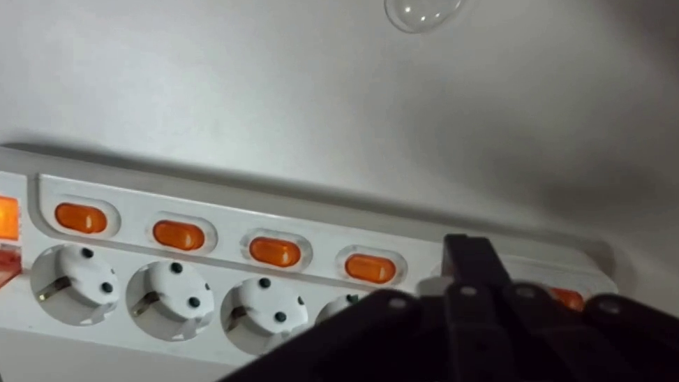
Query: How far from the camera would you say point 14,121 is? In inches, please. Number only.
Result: 10.2
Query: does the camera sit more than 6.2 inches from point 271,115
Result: yes
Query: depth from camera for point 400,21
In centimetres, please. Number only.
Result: 22.9
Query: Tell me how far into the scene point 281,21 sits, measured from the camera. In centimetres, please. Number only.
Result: 23.4
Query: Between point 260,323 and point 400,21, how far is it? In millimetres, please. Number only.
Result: 155
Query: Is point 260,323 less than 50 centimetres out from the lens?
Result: yes
